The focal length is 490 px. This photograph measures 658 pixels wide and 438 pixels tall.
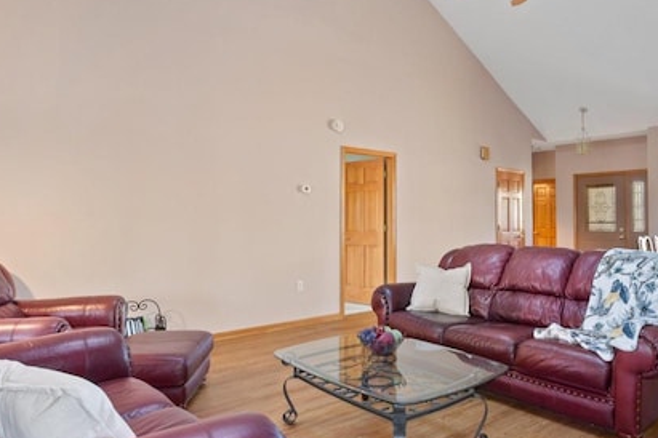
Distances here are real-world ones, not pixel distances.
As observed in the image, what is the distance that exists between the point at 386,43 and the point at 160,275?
3718 millimetres

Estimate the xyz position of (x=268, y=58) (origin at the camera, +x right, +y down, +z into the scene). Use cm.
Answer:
(-59, -162, 502)

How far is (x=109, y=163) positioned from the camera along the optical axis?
13.8 feet

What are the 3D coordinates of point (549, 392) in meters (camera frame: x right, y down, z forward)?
(1.24, 0.97, 2.66)

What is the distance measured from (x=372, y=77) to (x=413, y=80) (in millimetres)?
737

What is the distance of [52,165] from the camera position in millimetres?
4004

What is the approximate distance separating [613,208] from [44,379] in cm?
868

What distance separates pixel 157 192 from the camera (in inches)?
174

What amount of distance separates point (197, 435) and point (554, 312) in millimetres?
2689

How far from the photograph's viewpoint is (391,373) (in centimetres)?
244

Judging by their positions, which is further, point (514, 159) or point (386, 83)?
point (514, 159)

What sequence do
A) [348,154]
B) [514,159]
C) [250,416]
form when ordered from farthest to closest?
[514,159]
[348,154]
[250,416]

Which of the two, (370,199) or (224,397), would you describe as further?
(370,199)

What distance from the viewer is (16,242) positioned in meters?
3.89

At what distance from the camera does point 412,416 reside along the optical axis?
6.78 feet

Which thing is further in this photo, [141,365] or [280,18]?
[280,18]

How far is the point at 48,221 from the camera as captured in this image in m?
4.00

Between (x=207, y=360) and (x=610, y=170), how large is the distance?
24.8 ft

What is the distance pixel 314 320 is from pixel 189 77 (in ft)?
8.93

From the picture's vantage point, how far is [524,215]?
25.7 ft

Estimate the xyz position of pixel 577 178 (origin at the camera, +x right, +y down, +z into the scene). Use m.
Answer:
(4.51, -0.74, 8.51)

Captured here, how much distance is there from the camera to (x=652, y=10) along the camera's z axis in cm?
499

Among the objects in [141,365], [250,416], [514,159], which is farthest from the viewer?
[514,159]
